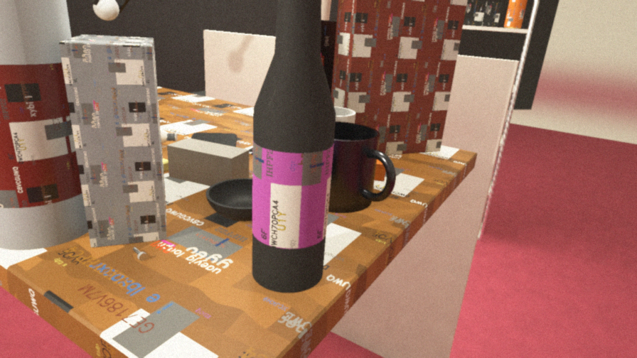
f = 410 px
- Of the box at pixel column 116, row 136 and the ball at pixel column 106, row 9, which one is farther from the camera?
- The ball
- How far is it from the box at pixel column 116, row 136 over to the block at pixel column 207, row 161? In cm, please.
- About 16.5 centimeters
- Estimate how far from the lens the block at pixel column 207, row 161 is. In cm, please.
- About 49.5 centimeters
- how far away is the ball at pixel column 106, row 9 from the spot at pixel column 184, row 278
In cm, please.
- About 57.5 centimeters
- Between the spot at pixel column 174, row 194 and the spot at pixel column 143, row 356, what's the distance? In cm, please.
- About 24.8 centimeters
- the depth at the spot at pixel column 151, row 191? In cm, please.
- About 35.9 centimeters
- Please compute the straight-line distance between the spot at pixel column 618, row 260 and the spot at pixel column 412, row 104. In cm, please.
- About 175.1 centimeters
